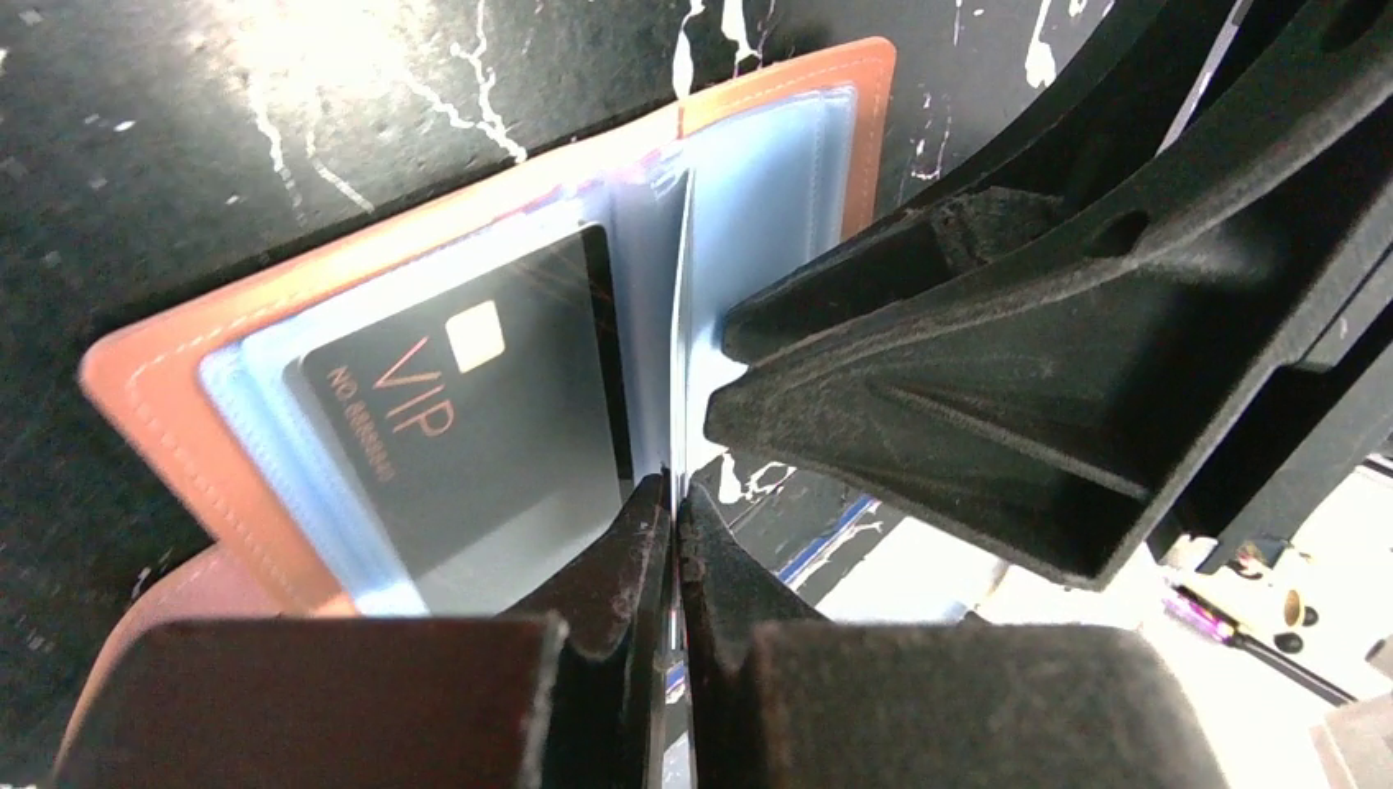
- The black VIP card width? Report lengths in millimetres. Reply in plain English.
- 54 millimeters wide.
- What is the distance between the camera and the black VIP card? Report lengths in millimetres. Reply in plain English.
- I'd say 125 millimeters.
